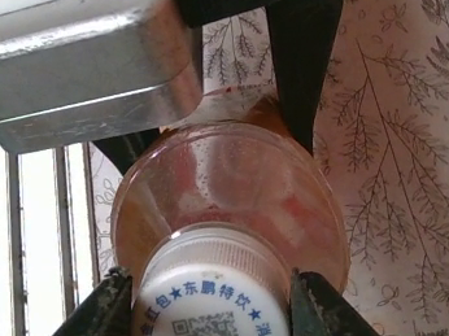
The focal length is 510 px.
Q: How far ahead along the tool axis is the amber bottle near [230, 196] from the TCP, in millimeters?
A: 30
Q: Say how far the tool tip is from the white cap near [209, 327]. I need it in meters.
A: 0.007
